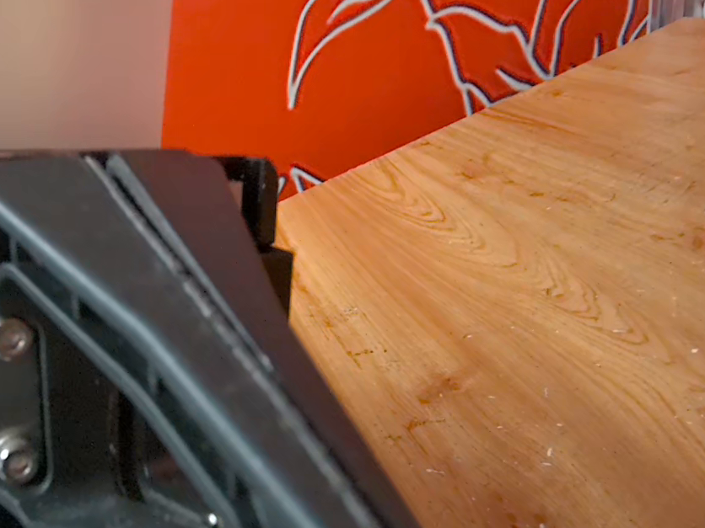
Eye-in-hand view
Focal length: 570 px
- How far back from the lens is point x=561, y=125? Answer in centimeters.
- About 61 cm from the camera.
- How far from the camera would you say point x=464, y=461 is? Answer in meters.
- Roughly 0.32 m.
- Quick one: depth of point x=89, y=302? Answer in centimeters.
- About 6 cm.
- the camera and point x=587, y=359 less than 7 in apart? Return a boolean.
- False
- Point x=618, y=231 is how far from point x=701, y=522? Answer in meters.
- About 0.22 m.
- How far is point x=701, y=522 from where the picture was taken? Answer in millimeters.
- That's 280 mm.
